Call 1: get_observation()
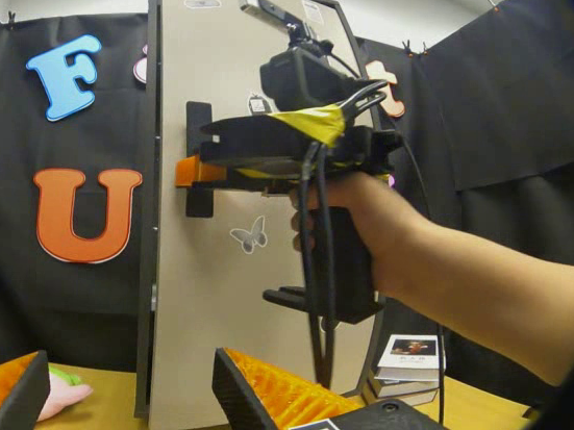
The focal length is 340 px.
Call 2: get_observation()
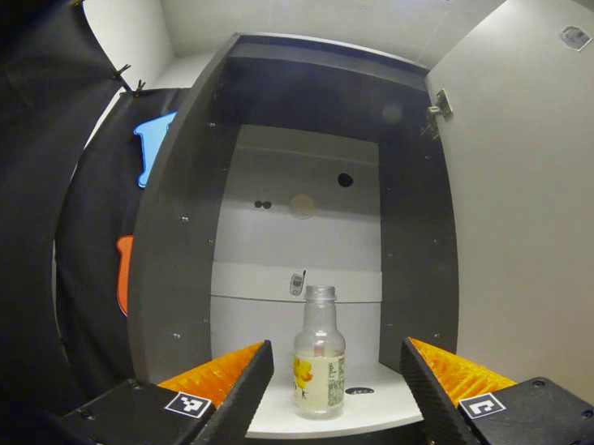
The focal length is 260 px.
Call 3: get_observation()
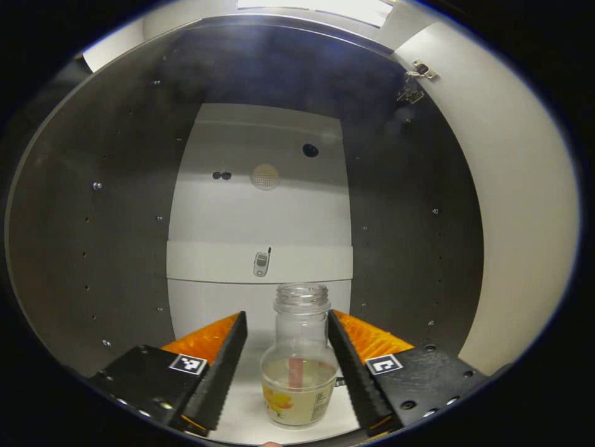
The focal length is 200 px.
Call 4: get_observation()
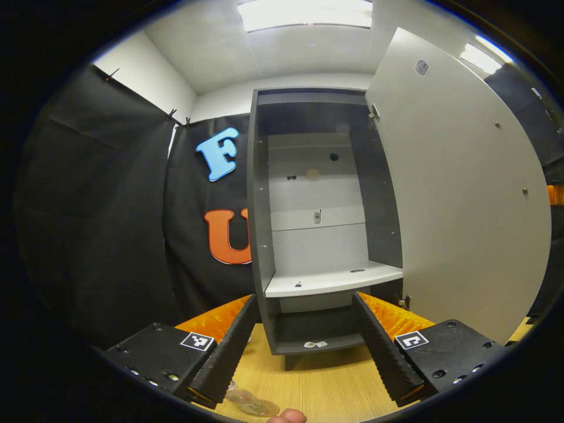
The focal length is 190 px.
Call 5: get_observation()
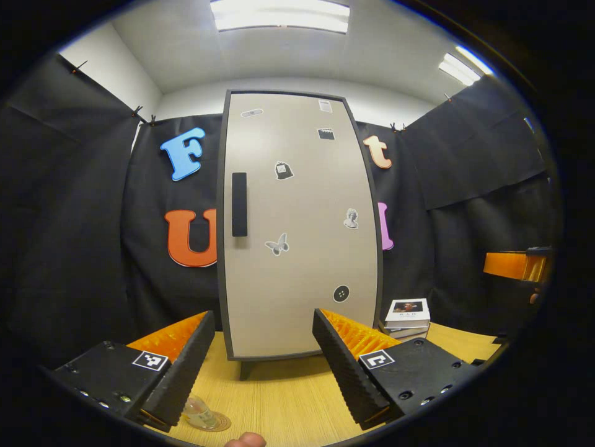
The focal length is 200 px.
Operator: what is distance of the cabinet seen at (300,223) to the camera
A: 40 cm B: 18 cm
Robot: A: 40 cm
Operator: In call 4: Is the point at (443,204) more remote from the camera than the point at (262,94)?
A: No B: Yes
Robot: A: No
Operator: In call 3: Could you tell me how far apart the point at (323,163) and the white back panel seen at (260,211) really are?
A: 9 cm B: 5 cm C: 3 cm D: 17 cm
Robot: D: 17 cm
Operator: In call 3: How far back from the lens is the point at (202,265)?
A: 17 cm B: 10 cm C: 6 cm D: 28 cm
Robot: D: 28 cm
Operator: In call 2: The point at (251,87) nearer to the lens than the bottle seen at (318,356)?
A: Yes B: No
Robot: B: No
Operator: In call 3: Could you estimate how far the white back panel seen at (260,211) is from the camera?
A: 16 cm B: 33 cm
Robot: B: 33 cm
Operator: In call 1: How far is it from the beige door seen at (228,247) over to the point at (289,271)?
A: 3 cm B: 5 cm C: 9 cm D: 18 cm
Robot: C: 9 cm
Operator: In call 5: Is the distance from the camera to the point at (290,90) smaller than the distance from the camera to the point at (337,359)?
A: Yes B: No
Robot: B: No
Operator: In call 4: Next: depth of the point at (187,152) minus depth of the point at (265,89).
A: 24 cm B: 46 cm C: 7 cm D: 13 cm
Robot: B: 46 cm
